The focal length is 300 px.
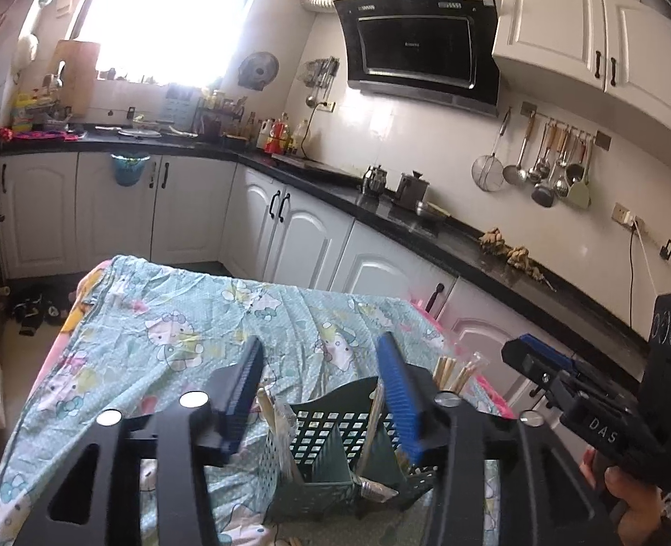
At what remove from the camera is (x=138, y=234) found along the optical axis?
3.908 feet

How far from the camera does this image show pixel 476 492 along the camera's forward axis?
49 mm

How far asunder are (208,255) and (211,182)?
42.7 centimetres

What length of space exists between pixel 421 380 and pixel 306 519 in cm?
25.9

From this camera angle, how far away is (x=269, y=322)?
20.26 inches

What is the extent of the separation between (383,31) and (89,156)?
1.479 metres

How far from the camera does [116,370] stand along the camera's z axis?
0.967 ft

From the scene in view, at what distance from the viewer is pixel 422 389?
0.294 ft

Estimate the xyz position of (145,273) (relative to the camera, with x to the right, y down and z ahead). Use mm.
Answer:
(-365, 0, 489)

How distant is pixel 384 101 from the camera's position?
143.5 centimetres

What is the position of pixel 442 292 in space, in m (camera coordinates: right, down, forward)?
(0.293, 0.053, 0.777)

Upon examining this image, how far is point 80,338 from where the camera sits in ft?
0.993

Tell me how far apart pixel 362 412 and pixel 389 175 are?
138.3cm

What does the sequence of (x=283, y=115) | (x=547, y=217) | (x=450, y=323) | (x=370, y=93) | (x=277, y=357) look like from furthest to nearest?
1. (x=283, y=115)
2. (x=370, y=93)
3. (x=547, y=217)
4. (x=450, y=323)
5. (x=277, y=357)

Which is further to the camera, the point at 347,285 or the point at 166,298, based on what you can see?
the point at 347,285

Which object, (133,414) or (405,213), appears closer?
(133,414)

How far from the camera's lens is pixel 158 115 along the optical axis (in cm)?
136.6

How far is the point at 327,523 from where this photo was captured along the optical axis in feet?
0.750

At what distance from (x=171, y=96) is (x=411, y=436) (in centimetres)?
198.7

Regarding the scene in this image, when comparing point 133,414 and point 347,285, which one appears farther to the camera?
point 347,285

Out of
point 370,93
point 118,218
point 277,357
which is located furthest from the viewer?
point 370,93

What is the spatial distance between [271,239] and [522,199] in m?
1.108

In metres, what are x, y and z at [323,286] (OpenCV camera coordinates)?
(-0.042, 0.050, 1.088)
